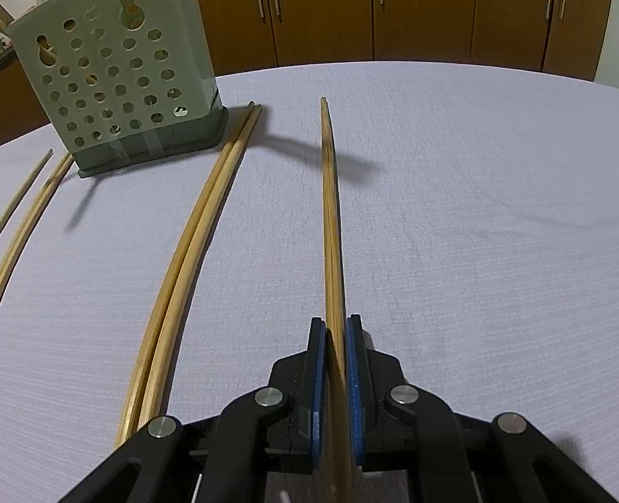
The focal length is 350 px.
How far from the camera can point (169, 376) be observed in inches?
5.20

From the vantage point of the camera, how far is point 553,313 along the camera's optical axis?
125mm

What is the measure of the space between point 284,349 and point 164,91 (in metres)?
0.18

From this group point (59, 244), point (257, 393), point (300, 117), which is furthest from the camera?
point (300, 117)

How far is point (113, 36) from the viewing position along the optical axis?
0.16 m

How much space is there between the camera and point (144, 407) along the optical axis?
12.0cm

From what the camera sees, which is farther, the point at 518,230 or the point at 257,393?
the point at 518,230

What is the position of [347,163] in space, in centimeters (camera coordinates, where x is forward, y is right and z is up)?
(20.6, 2.3, 5.4)

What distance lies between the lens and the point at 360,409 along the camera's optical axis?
7.6 centimetres

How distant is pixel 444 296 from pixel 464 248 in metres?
0.03

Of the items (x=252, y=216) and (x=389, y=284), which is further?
(x=252, y=216)

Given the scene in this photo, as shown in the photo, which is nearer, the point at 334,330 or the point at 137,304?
the point at 334,330

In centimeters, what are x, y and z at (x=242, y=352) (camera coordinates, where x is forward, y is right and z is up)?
(13.6, -2.8, -4.1)

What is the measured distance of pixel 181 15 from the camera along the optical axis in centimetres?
16.0

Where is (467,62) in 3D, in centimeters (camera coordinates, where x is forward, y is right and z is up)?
(120.5, 65.9, 80.6)

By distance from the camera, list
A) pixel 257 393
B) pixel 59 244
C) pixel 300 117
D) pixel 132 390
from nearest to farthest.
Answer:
pixel 257 393, pixel 132 390, pixel 59 244, pixel 300 117

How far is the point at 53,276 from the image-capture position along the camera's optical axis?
0.580 feet

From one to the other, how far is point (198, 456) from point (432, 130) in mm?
231

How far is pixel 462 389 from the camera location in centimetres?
11.4

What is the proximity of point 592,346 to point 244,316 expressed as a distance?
0.16 meters

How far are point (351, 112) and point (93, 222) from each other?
0.20m

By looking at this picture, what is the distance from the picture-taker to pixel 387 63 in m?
0.30

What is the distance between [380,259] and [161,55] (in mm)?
180
